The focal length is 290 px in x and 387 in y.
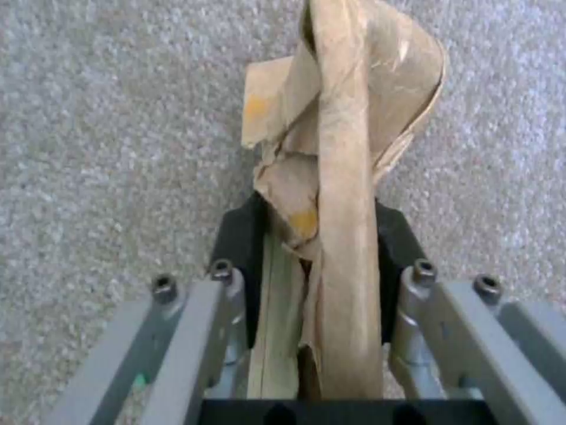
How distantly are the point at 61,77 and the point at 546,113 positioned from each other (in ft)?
0.745

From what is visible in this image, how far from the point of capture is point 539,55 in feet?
0.496

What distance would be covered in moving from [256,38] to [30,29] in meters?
0.084

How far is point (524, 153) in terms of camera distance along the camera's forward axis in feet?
0.489

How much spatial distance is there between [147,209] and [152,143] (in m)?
0.019

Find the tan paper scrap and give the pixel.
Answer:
[336, 177]

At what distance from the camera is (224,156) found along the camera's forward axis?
11.5 cm

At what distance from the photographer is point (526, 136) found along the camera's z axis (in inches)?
5.88

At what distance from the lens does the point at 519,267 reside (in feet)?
0.487

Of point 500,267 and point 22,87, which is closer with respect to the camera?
point 22,87

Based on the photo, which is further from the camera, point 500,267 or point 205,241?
point 500,267

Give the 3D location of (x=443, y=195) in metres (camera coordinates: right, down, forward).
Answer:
(0.076, -0.007, 0.138)

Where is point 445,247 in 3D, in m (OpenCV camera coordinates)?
(0.077, 0.012, 0.138)

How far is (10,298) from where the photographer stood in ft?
0.344

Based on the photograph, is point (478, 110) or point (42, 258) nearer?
point (42, 258)

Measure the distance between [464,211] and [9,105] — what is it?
19.5 centimetres

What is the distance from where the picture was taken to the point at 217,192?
0.115 m

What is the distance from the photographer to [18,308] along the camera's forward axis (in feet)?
0.345
